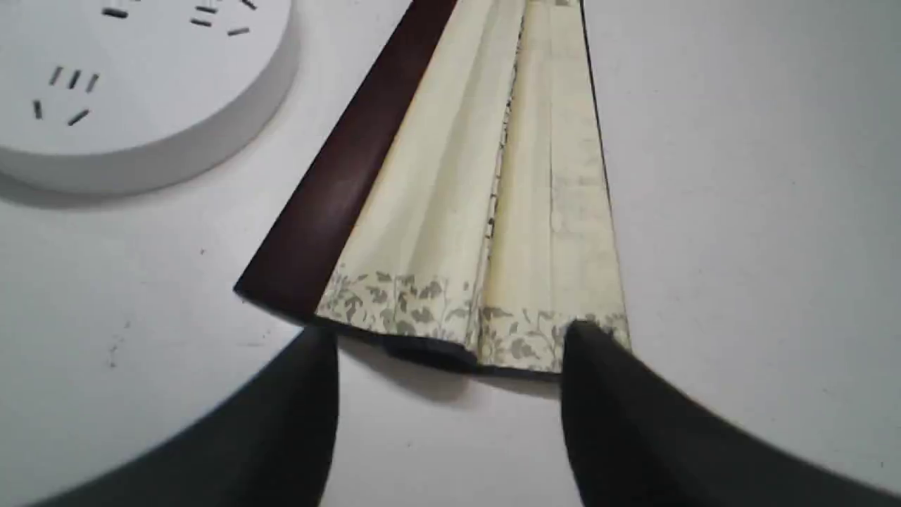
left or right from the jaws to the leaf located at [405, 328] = Left.
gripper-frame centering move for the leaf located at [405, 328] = Left by 0.5 inches, down by 1.6 inches.
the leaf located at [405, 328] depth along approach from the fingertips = 3.4 inches.
